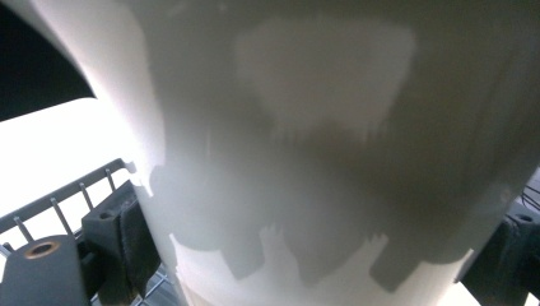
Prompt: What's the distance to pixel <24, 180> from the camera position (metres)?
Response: 0.344

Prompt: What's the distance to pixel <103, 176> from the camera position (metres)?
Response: 0.209

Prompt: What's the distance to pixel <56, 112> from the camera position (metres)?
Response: 0.498

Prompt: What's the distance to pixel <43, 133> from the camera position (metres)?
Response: 0.439

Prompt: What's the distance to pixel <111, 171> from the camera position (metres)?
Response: 0.214

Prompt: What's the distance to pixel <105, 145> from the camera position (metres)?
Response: 0.421

